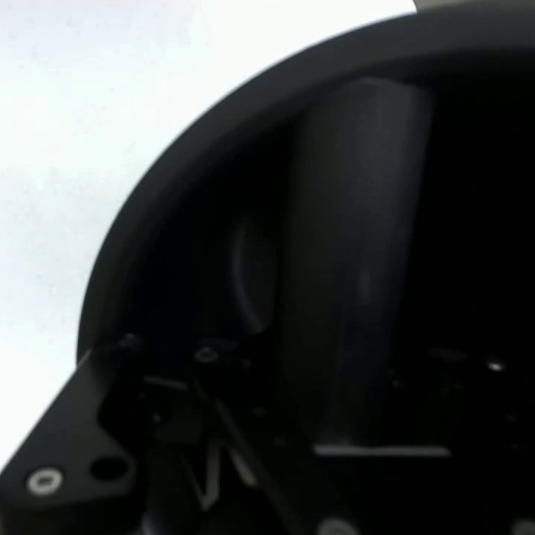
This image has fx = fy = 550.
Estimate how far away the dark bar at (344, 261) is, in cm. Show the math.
Real size ≈ 2.8 cm
Edge pixels: (283, 252), (405, 271)
Apparent size = sqrt((405 - 283)^2 + (271 - 252)^2) = 123 px
Distance = focal length * real size / apparent size = 550 * 2.8 / 123 = 12.5 cm
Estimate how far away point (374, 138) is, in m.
0.117
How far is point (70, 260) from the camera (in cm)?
42.6
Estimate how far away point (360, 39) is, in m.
0.113
